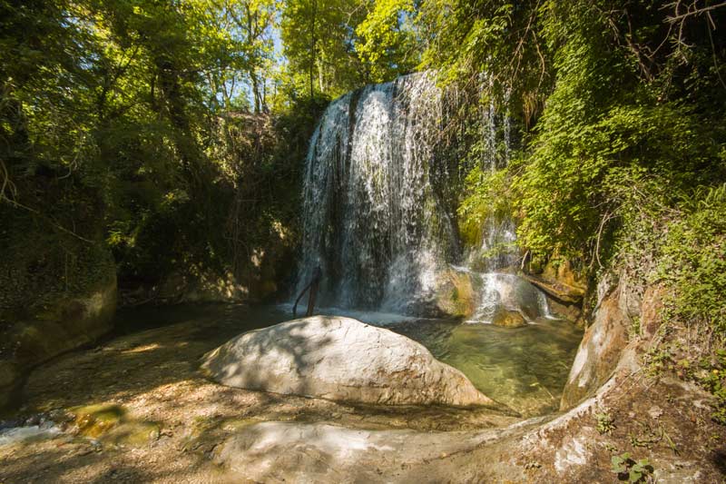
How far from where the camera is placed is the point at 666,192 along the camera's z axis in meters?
2.96

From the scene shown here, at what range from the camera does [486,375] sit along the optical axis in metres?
4.67

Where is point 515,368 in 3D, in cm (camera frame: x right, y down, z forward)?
(234, 194, 485)

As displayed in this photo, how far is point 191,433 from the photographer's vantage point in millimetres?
2627

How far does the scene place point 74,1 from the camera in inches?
199

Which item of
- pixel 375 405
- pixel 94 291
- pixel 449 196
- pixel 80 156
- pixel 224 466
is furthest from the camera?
pixel 449 196

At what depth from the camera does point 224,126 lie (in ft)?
33.9

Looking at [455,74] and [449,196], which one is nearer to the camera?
[455,74]

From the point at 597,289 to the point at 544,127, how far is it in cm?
221

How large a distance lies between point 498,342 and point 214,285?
8.65 meters

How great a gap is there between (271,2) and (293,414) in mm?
17447

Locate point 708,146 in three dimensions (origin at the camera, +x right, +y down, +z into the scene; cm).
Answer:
(320, -88, 291)

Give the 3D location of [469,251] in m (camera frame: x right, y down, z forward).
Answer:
(3.02, 0.26, 8.91)

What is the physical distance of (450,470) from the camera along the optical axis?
190 centimetres

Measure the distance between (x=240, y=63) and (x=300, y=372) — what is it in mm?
7940

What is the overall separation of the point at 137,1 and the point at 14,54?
8.70ft

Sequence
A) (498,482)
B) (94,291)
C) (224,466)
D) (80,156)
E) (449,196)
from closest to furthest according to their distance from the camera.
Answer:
(498,482), (224,466), (80,156), (94,291), (449,196)

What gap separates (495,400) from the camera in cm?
379

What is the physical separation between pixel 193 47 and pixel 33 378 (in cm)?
671

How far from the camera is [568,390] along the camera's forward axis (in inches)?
139

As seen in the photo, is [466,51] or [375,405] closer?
[375,405]

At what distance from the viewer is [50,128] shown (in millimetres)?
4688

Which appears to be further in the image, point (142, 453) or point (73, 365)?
point (73, 365)
